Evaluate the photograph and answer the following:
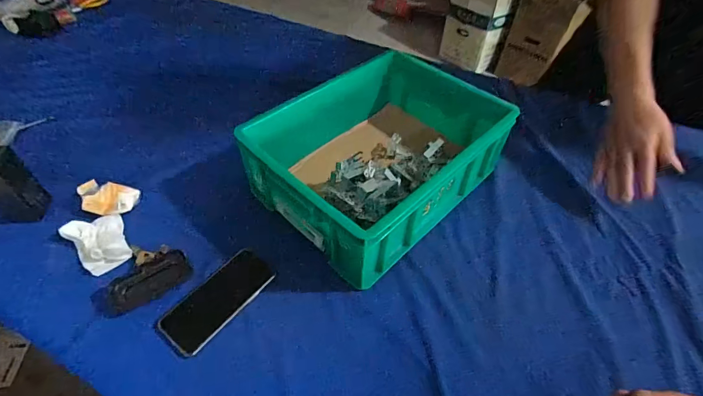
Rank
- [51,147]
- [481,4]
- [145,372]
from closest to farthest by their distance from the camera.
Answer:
[145,372] < [51,147] < [481,4]

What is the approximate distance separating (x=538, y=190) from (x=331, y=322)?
1.600 ft

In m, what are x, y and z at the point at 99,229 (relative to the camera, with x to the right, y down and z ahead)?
(-0.414, 0.052, 0.618)

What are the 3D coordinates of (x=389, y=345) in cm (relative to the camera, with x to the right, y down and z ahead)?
(5.4, 20.7, 52.9)

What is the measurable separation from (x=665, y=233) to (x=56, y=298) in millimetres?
984

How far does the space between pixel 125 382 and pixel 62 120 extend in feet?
2.074

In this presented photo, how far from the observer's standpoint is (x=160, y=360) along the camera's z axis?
50.1 cm

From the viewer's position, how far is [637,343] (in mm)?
539

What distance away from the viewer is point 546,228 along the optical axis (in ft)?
2.202

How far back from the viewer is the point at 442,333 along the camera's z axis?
1.761 ft

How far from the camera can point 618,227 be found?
0.663m

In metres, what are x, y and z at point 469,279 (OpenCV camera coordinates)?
(0.188, 0.130, 0.601)

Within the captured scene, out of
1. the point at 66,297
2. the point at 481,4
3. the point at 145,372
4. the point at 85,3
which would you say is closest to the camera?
the point at 145,372

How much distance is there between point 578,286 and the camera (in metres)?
0.584

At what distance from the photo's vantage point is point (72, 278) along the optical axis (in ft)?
1.867

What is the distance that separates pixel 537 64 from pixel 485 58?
1.076 ft

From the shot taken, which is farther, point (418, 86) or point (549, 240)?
point (418, 86)

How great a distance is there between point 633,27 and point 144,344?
3.140ft

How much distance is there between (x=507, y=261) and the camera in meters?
0.617

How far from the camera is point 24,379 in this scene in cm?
112.0

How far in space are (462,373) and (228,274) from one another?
0.363 meters

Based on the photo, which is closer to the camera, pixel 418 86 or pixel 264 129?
pixel 264 129

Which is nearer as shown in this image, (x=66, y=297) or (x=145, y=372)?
(x=145, y=372)
